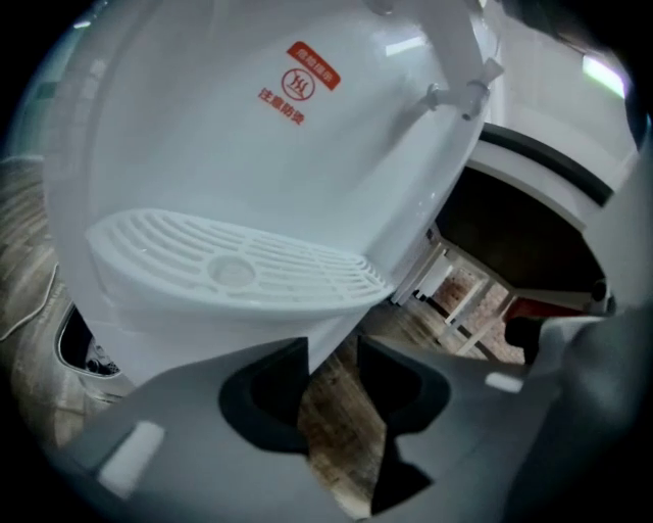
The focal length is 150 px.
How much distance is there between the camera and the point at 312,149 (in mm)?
79

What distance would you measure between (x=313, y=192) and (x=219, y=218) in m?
0.060

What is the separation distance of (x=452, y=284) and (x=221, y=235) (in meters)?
2.462

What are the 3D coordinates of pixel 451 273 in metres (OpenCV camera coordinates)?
(1.711, 0.160, 1.830)

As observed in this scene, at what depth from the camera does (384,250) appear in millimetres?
181

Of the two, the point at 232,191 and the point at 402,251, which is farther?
the point at 402,251

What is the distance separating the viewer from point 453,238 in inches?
31.81

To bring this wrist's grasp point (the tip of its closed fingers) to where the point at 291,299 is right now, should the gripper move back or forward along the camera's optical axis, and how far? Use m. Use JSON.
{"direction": "back", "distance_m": 0.048}

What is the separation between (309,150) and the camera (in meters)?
0.079

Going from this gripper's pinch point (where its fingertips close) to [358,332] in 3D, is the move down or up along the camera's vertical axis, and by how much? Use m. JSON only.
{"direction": "down", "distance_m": 0.331}

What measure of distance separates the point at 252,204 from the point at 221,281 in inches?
1.99

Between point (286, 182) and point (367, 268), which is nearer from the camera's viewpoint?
point (286, 182)

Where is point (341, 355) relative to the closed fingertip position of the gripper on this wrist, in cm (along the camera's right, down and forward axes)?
(3.8, 31.6, 43.7)

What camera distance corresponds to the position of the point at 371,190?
125 millimetres

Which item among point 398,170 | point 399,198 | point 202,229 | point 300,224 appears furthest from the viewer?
point 399,198

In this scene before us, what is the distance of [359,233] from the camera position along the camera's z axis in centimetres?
14.9

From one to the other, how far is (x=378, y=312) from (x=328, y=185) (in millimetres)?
1107

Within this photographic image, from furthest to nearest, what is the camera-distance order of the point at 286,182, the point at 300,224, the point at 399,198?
the point at 399,198 → the point at 300,224 → the point at 286,182

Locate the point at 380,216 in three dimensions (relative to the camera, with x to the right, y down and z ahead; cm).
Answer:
(5.2, -4.8, 15.2)

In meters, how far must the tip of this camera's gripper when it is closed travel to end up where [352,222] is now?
0.093

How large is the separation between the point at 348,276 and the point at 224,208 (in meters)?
0.093

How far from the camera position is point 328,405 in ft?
1.174

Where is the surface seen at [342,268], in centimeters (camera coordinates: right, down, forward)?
(1.0, 0.5, 12.2)

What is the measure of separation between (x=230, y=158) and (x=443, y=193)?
7.96 inches

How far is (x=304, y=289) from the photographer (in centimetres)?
7.3

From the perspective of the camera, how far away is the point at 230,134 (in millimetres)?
52

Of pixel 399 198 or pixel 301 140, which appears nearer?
pixel 301 140
